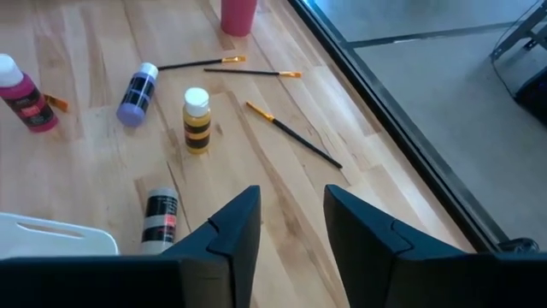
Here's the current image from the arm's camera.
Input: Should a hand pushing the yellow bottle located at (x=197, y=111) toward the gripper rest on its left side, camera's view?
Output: Yes
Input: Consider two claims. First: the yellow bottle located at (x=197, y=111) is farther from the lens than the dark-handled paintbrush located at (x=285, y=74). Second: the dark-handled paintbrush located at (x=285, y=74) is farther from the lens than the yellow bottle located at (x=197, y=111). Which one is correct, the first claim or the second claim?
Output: The second claim
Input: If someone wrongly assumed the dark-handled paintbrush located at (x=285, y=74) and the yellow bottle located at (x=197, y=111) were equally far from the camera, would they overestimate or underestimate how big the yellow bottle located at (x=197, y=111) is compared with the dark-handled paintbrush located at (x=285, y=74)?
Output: Overestimate
